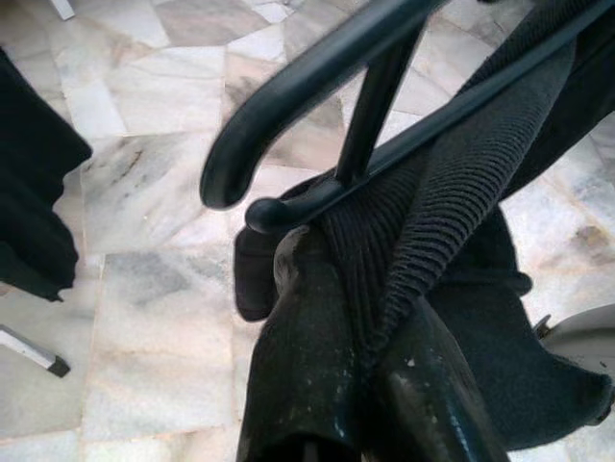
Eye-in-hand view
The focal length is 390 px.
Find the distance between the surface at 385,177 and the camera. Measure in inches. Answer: About 3.6 inches
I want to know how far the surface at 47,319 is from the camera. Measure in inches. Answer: About 31.1 inches
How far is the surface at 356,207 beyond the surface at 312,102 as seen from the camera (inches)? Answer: About 0.8 inches
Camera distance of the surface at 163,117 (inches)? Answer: About 40.2 inches
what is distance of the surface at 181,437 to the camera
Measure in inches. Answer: About 28.0 inches
